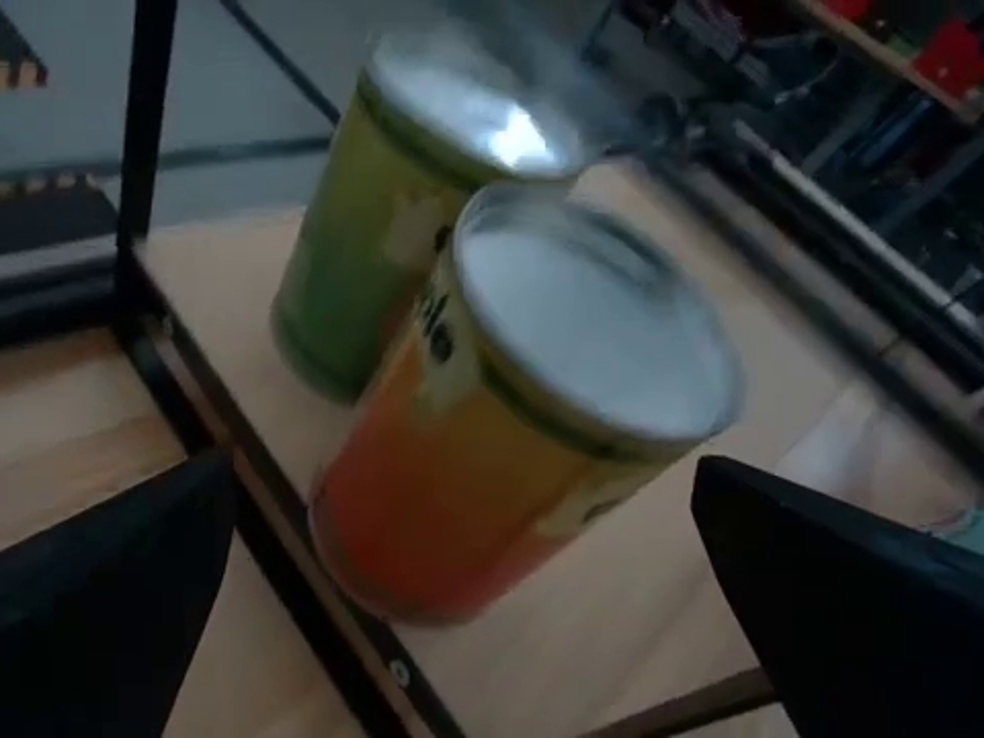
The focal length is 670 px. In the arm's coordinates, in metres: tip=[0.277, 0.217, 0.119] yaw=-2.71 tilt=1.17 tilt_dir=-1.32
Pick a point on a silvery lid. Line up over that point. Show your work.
Silvery lid: pixel (452, 89)
Where the gripper would land: (285, 726)
Gap right in the picture: about -0.008 m (as if seen from straight overhead; perspective puts the point's pixel right of the landing spot)
Gap up in the picture: about 0.117 m
Picture right, in the arm's axes = (cos(yaw), sin(yaw)) = (cos(-2.71), sin(-2.71)) = (-0.908, -0.418)
Picture up, in the arm's axes = (-sin(yaw), cos(yaw)) = (0.418, -0.908)
Move = gap right * picture right + gap up * picture up = -0.008 * (-0.908, -0.418) + 0.117 * (0.418, -0.908) = (0.056, -0.103) m
Target = tip + move = (0.277, 0.217) + (0.056, -0.103) = (0.333, 0.114) m
Distance to move = sqrt(0.056^2 + (-0.103)^2) = 0.117 m
Lined up to begin with (within 0.02 m)? 0.117 >= 0.02, so no
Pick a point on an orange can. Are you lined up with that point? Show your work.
Orange can: pixel (558, 382)
Where the gripper would land: (285, 726)
Gap right in the picture: about 0.012 m
Gap up in the picture: about 0.019 m
Picture right, in the arm's axes = (cos(yaw), sin(yaw)) = (cos(-2.71), sin(-2.71)) = (-0.908, -0.418)
Picture up, in the arm's axes = (-sin(yaw), cos(yaw)) = (0.418, -0.908)
Move = gap right * picture right + gap up * picture up = 0.012 * (-0.908, -0.418) + 0.019 * (0.418, -0.908) = (-0.003, -0.022) m
Target = tip + move = (0.277, 0.217) + (-0.003, -0.022) = (0.274, 0.195) m
Distance to move = sqrt((-0.003)^2 + (-0.022)^2) = 0.022 m
Lined up (within 0.02 m)? 0.022 >= 0.02, so no
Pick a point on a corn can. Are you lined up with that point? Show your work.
Corn can: pixel (443, 134)
Where the gripper would land: (285, 726)
Gap right in the picture: about -0.011 m (as if seen from straight overhead; perspective puts the point's pixel right of the landing spot)
Gap up in the picture: about 0.089 m
Picture right, in the arm's axes = (cos(yaw), sin(yaw)) = (cos(-2.71), sin(-2.71)) = (-0.908, -0.418)
Picture up, in the arm's axes = (-sin(yaw), cos(yaw)) = (0.418, -0.908)
Move = gap right * picture right + gap up * picture up = -0.011 * (-0.908, -0.418) + 0.089 * (0.418, -0.908) = (0.047, -0.076) m
Target = tip + move = (0.277, 0.217) + (0.047, -0.076) = (0.324, 0.141) m
Distance to move = sqrt(0.047^2 + (-0.076)^2) = 0.089 m
Lined up (within 0.02 m)? 0.089 >= 0.02, so no
